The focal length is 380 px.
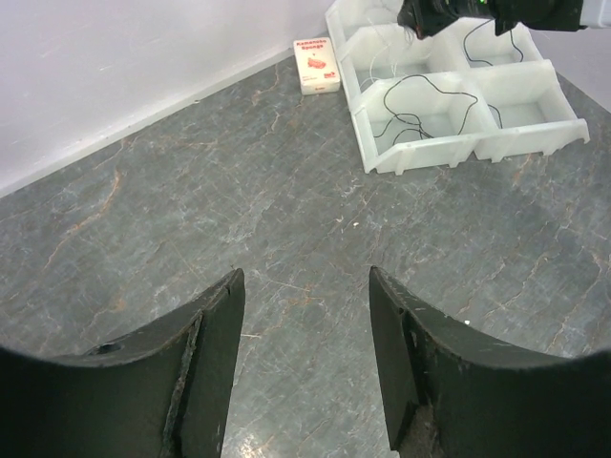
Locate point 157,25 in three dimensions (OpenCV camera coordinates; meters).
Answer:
(-0.230, -0.305, 0.552)

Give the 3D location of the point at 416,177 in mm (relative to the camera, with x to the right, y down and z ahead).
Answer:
(167, -82, 592)

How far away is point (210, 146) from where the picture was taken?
0.618 m

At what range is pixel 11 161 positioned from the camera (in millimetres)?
577

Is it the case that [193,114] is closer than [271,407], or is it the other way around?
[271,407]

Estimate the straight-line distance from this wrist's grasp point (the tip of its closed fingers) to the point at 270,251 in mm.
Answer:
396

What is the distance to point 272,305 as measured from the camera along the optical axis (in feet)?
1.669

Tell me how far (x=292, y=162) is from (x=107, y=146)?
1.022ft

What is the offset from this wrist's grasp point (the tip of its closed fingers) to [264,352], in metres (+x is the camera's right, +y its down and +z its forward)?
(-0.058, 0.139, 0.334)

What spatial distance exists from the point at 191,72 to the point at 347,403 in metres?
0.580

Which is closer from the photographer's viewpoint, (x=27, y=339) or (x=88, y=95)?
(x=27, y=339)

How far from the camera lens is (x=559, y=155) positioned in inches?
24.01

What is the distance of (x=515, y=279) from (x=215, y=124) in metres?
0.527

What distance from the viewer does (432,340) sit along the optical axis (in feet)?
0.259

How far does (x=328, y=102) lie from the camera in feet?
2.152

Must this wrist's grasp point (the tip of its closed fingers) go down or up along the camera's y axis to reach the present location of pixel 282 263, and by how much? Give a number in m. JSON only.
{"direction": "down", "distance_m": 0.029}

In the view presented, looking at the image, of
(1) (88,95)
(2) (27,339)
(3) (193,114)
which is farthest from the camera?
(3) (193,114)

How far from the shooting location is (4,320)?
1.644 feet

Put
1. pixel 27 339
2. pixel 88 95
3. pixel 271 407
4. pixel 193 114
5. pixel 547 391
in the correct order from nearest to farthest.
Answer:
pixel 547 391, pixel 271 407, pixel 27 339, pixel 88 95, pixel 193 114

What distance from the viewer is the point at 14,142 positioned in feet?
1.832

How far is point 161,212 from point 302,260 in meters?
0.228

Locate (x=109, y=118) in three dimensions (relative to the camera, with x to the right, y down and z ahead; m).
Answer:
(-0.338, -0.186, 0.620)

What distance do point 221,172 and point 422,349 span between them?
0.556 meters

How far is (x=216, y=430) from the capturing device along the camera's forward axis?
0.339ft

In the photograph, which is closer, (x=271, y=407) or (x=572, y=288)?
(x=271, y=407)

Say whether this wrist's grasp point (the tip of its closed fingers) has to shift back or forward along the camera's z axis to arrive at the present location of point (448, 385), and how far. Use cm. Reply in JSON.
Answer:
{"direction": "back", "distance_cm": 8.4}

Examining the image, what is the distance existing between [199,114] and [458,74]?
16.95 inches
